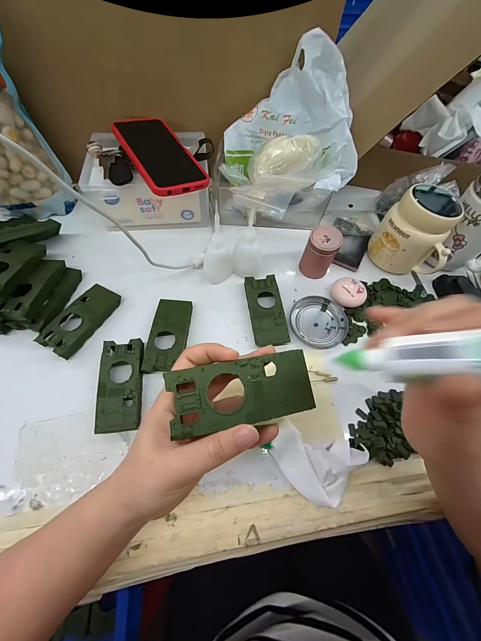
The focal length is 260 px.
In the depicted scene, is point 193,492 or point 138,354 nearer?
point 193,492

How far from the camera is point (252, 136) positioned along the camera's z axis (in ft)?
1.336

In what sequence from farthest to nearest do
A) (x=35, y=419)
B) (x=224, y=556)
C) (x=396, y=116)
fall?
(x=396, y=116)
(x=35, y=419)
(x=224, y=556)

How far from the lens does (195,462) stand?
0.535 feet

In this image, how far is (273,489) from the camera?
0.274 m

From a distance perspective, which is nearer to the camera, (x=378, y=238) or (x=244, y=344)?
(x=244, y=344)

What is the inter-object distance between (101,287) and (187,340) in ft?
0.493

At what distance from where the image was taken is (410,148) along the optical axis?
0.456 m

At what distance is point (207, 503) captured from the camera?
26.5 cm

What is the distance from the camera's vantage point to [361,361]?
14.2cm

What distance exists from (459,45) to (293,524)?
0.582m

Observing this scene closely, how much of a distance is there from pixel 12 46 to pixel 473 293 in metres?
0.734

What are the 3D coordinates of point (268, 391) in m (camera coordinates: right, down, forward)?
(0.020, 0.051, 0.188)

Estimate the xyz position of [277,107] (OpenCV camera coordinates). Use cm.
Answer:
(5.6, -32.2, 39.3)

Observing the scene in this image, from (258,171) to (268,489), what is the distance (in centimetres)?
40.8

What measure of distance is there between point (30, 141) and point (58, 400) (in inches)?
14.16

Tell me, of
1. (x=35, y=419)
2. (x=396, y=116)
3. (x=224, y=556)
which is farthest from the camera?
(x=396, y=116)

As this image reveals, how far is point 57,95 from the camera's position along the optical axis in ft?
1.297

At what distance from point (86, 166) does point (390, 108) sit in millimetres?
447

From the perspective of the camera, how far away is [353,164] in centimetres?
40.3

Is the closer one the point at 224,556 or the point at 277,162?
the point at 224,556

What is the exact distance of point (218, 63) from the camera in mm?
389

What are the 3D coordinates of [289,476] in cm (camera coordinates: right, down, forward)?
(5.1, 16.3, 27.2)
